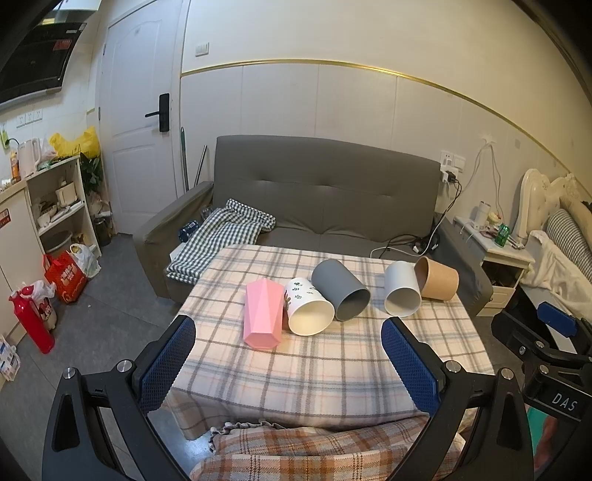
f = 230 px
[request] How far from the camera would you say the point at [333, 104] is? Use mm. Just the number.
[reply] 932
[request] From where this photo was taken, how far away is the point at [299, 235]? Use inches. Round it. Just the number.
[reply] 42
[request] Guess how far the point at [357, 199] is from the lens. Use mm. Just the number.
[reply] 1023
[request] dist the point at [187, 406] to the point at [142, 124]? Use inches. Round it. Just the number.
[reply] 64
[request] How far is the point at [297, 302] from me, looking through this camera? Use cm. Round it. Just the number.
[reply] 32
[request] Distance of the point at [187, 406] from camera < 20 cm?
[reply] No
